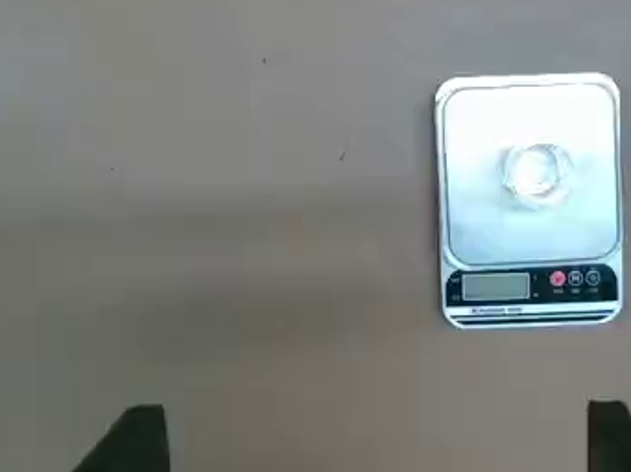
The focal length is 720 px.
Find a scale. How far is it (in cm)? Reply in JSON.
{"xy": [528, 144], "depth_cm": 55.7}
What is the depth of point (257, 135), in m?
0.588
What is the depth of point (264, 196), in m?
0.591
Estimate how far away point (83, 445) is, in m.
0.599
